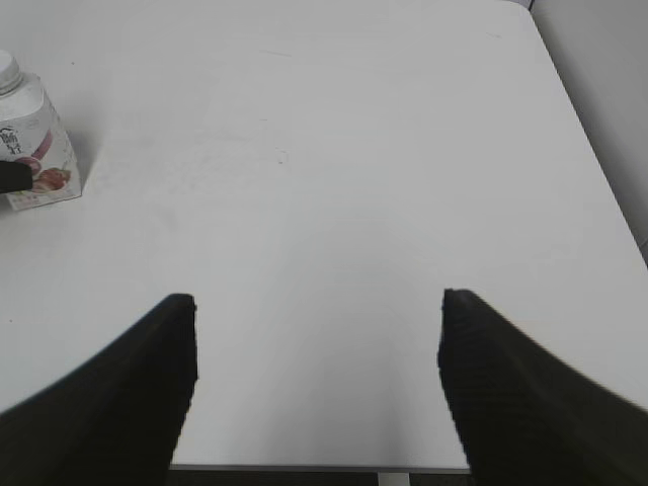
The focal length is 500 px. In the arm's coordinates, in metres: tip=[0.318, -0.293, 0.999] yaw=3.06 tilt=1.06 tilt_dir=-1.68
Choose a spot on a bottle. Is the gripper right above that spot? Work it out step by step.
Bottle: at (35, 142)
Going straight down, the gripper lands: below the image
Gap right in the image ≈ -0.218 m
Gap up in the image ≈ 0.253 m
Image right, in the arm's axes = (cos(yaw), sin(yaw)) = (cos(3.06), sin(3.06)) = (-0.997, 0.082)
Image up, in the arm's axes = (-sin(yaw), cos(yaw)) = (-0.082, -0.997)
Move = gap right × image right + gap up × image up = -0.218 × (-0.997, 0.082) + 0.253 × (-0.082, -0.997) = (0.197, -0.270) m
Target = tip + move = (0.318, -0.293) + (0.197, -0.270) = (0.515, -0.563) m
Distance to move = √(0.197² + (-0.270)²) = 0.334 m
Lined up (within 0.02 m)? 0.334 ≥ 0.02, so no
